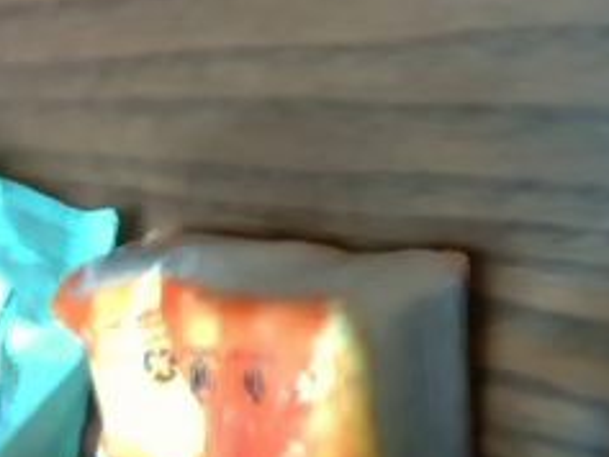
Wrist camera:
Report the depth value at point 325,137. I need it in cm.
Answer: around 10.9 centimeters
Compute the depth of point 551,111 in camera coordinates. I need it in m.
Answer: around 0.090 meters
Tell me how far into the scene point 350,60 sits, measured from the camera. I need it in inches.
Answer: around 4.1 inches
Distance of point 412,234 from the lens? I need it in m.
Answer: around 0.105 meters
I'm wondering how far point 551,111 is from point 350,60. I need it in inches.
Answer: around 1.0 inches
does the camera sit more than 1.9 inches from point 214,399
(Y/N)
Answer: Y
